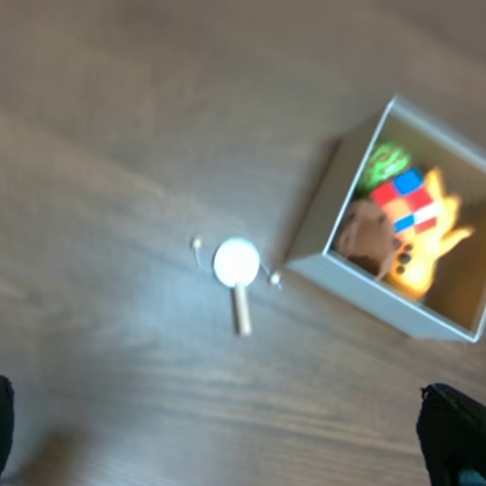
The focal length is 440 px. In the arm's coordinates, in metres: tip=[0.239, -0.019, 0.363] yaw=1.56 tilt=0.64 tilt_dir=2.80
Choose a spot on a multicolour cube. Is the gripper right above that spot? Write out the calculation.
Multicolour cube: at (401, 196)
Where the gripper would land: (132, 325)
Gap right in the picture ≈ 0.269 m
Gap up in the picture ≈ 0.139 m
Picture right, in the arm's axes = (cos(yaw), sin(yaw)) = (cos(1.56), sin(1.56)) = (0.011, 1.000)
Picture up, in the arm's axes = (-sin(yaw), cos(yaw)) = (-1.000, 0.011)
Move = gap right × picture right + gap up × picture up = 0.269 × (0.011, 1.000) + 0.139 × (-1.000, 0.011) = (-0.136, 0.271) m
Goal = tip + move = (0.239, -0.019) + (-0.136, 0.271) = (0.103, 0.252) m
Length of the move = √((-0.136)² + 0.271²) = 0.303 m
Lined up (within 0.02 m)? 0.303 ≥ 0.02, so no
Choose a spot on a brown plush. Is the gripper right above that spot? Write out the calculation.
Brown plush: at (365, 243)
Where the gripper would land: (132, 325)
Gap right in the picture ≈ 0.207 m
Gap up in the picture ≈ 0.082 m
Picture right, in the arm's axes = (cos(yaw), sin(yaw)) = (cos(1.56), sin(1.56)) = (0.011, 1.000)
Picture up, in the arm's axes = (-sin(yaw), cos(yaw)) = (-1.000, 0.011)
Move = gap right × picture right + gap up × picture up = 0.207 × (0.011, 1.000) + 0.082 × (-1.000, 0.011) = (-0.080, 0.208) m
Goal = tip + move = (0.239, -0.019) + (-0.080, 0.208) = (0.159, 0.189) m
Length of the move = √((-0.080)² + 0.208²) = 0.223 m
Lined up (within 0.02 m)? 0.223 ≥ 0.02, so no
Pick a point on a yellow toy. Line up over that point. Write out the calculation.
Yellow toy: at (428, 243)
Where the gripper would land: (132, 325)
Gap right in the picture ≈ 0.309 m
Gap up in the picture ≈ 0.092 m
Picture right, in the arm's axes = (cos(yaw), sin(yaw)) = (cos(1.56), sin(1.56)) = (0.011, 1.000)
Picture up, in the arm's axes = (-sin(yaw), cos(yaw)) = (-1.000, 0.011)
Move = gap right × picture right + gap up × picture up = 0.309 × (0.011, 1.000) + 0.092 × (-1.000, 0.011) = (-0.089, 0.310) m
Goal = tip + move = (0.239, -0.019) + (-0.089, 0.310) = (0.150, 0.291) m
Length of the move = √((-0.089)² + 0.310²) = 0.323 m
Lined up before the move (within 0.02 m)? 0.323 ≥ 0.02, so no
